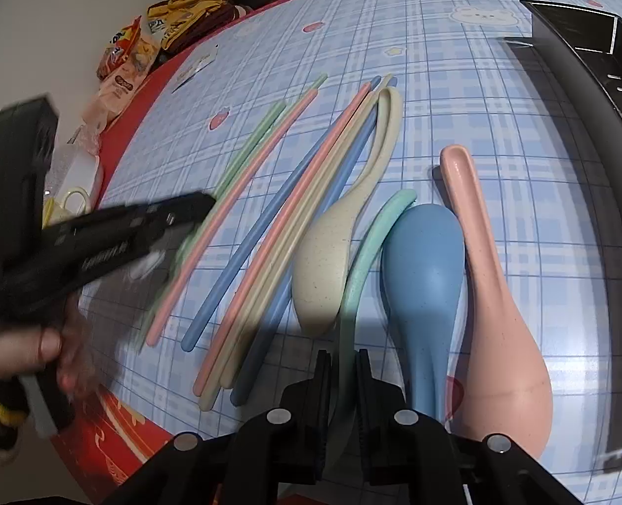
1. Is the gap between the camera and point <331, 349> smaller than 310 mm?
yes
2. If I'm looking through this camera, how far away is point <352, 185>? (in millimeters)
166
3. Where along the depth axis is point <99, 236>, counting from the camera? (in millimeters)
120
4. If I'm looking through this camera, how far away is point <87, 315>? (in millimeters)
273
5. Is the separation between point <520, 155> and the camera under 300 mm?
yes
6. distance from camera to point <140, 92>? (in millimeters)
559
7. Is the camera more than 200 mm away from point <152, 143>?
yes
